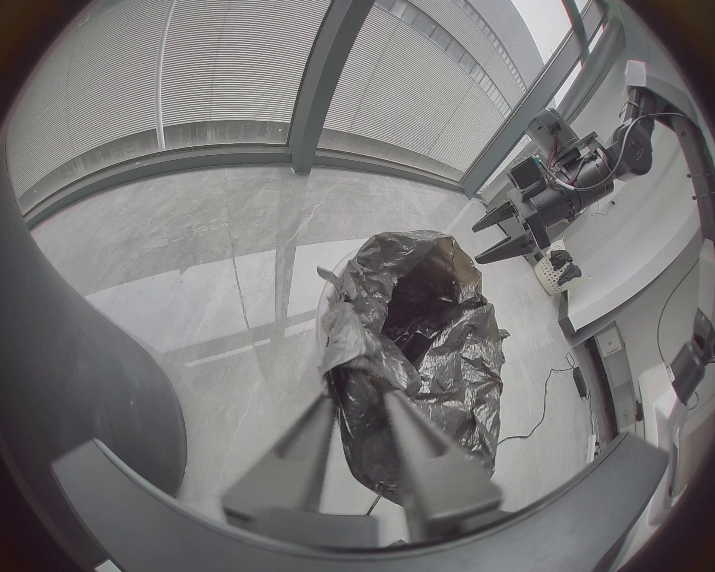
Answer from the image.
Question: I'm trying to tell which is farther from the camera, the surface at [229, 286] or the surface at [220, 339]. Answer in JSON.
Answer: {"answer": "surface at [229, 286]"}

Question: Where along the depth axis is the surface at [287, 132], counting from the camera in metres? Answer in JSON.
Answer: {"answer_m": 0.658}

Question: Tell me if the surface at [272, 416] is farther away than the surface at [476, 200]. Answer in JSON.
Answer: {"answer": false}

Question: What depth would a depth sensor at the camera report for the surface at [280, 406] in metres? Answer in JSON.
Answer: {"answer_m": 0.291}

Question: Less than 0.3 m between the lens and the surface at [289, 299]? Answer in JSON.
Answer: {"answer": false}

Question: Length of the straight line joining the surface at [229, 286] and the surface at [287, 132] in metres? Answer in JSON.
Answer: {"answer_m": 0.717}

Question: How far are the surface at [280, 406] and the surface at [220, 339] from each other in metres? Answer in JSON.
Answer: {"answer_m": 0.168}

